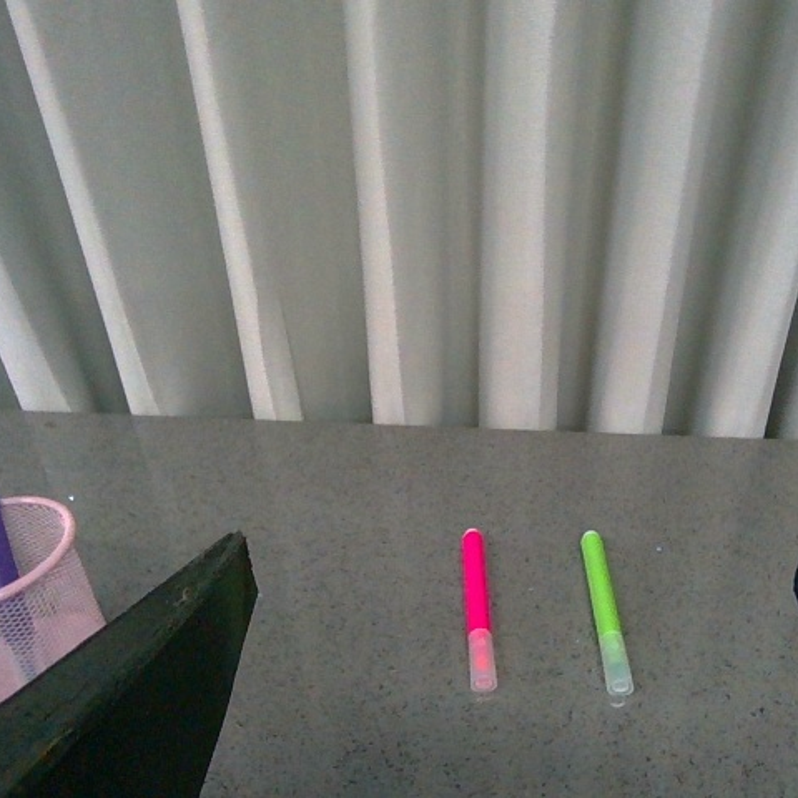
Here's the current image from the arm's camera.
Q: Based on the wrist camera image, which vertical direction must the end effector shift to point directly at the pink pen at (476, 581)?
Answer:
down
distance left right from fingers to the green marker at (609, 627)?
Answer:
right 3.4 inches
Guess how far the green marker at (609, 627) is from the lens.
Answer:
16.4 inches
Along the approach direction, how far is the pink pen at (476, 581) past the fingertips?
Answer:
10.1 inches
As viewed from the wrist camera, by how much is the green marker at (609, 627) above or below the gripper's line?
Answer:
down 10.2 inches
